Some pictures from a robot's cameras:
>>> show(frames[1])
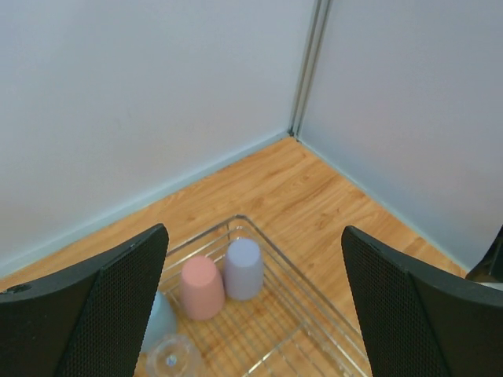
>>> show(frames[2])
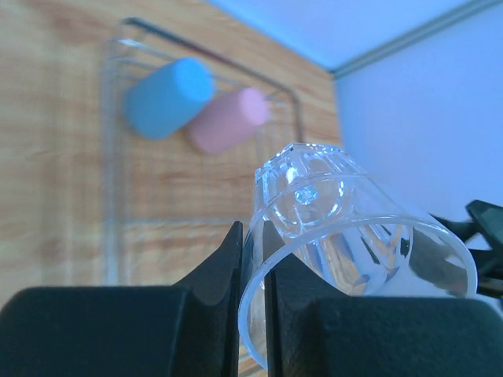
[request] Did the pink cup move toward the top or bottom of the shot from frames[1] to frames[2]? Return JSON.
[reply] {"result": "top"}
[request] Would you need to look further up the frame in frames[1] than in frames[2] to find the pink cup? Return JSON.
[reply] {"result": "no"}
